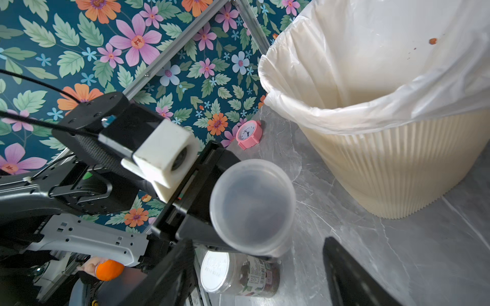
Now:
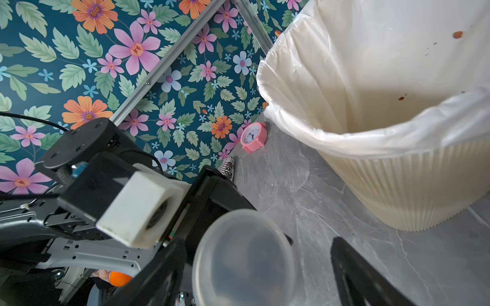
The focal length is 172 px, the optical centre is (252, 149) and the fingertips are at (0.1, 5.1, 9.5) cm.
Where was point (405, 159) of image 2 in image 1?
[385, 133]
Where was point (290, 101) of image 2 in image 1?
[287, 92]
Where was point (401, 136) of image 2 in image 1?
[381, 108]
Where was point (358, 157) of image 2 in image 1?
[346, 133]
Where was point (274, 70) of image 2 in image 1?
[274, 64]
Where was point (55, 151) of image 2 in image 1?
[71, 118]
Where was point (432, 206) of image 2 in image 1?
[410, 190]
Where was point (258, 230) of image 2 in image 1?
[266, 182]
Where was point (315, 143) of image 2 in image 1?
[310, 121]
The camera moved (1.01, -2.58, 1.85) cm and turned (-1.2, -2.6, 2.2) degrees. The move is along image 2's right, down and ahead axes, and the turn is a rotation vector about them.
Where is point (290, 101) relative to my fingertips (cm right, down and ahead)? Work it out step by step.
In image 1: (287, 92)
Lens distortion: small, but non-square pixels can throw off triangulation
Depth by eye ≈ 26.2 cm
Right of the camera ≈ 5.7 cm
Down from the camera ≈ -6.8 cm
Offset = (right, down, depth) − fingertips = (5.7, -6.8, 26.2) − (0.1, 5.1, 9.5) = (5.6, -11.9, 16.7) cm
Is that point where the fingertips would close? no
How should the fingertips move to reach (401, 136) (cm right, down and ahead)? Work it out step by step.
In image 1: (381, 108)
Lens distortion: small
Without the rotation = (381, 108) rotated by (1.2, 2.6, -2.2) degrees = (393, 97)
Shift in y = 97 − 136 = -39 px
Pixels from centre = 97 − 149 = -52 px
Depth = (focal length × move down − pixels from centre × move ahead) / shift = (172 × (-2.58) − (-52) × 1.85) / (-39) = (-443.76 − (-96.2)) / (-39) = -347.56 / (-39) = 8.9 cm
Right of the camera = (x − centre x) × depth / focal length = (401 − 252) × 8.9 / 172 = 7.7 cm
Down from the camera = (y − centre y) × depth / focal length = (136 − 149) × 8.9 / 172 = -0.7 cm
Offset = (right, down, depth) − fingertips = (7.7, -0.7, 8.9) − (0.1, 5.1, 9.5) = (7.6, -5.8, -0.6) cm
Is that point where the fingertips would close? no
